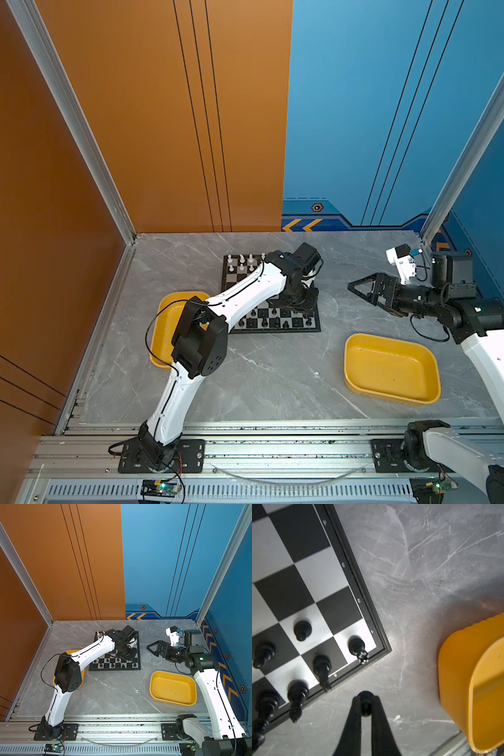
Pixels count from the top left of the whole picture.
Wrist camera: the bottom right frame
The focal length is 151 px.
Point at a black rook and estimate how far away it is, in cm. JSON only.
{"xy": [356, 646], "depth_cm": 15.8}
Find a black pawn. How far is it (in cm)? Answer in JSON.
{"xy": [366, 708], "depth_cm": 8.7}
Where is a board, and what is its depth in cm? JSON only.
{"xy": [363, 598], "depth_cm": 15.5}
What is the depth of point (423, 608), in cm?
20.7
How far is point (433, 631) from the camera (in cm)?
22.1
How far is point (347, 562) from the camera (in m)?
0.144
